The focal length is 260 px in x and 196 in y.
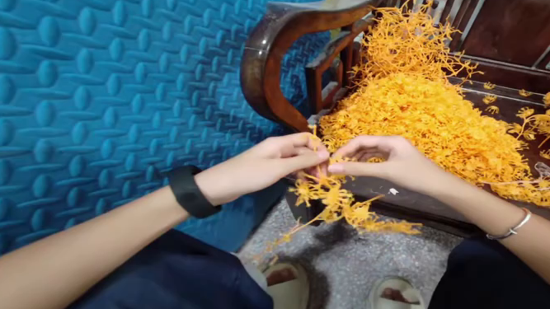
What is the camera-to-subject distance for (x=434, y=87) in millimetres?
372

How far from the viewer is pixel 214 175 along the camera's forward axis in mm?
230

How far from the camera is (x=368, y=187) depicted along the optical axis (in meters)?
0.371

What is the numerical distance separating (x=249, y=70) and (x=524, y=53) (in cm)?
62.1

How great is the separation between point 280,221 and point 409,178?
542mm

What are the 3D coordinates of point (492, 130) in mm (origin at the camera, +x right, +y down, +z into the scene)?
(332, -48, 323)

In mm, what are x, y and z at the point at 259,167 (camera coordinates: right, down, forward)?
(-10, 13, 233)

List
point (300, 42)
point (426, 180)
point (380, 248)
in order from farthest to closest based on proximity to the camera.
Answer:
1. point (380, 248)
2. point (300, 42)
3. point (426, 180)

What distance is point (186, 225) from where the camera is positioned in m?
0.480

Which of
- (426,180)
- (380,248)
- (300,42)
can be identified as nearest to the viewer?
(426,180)

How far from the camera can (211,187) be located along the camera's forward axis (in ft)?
0.737

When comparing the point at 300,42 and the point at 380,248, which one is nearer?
the point at 300,42

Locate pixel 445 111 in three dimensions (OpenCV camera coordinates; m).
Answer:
(0.267, -0.091, 0.353)

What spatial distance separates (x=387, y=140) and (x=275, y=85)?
13.2 centimetres

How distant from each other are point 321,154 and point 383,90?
233 mm

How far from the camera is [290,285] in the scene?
540 millimetres

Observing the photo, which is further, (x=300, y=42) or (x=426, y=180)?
(x=300, y=42)

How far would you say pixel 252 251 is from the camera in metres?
0.676

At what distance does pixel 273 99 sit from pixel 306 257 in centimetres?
54.0

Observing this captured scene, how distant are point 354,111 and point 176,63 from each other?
0.803 feet

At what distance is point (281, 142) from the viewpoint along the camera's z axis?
9.79 inches

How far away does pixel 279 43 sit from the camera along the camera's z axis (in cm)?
24.5
